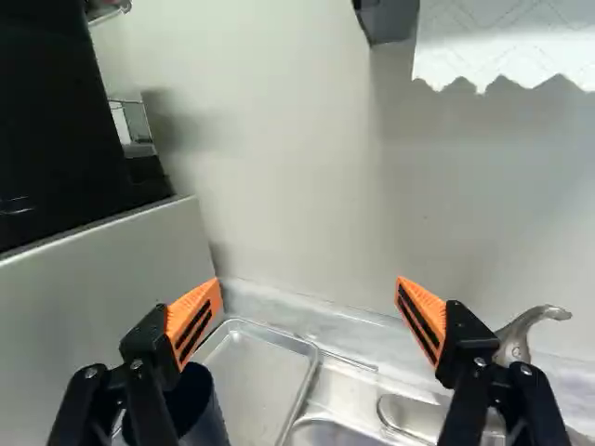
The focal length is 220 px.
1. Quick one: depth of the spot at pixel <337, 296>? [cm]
around 45.2 centimetres
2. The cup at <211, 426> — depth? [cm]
around 23.8 centimetres
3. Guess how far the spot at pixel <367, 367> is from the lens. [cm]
around 43.3 centimetres
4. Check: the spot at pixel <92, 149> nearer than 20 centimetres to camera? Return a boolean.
false
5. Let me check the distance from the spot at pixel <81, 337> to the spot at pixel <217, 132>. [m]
around 0.364 metres
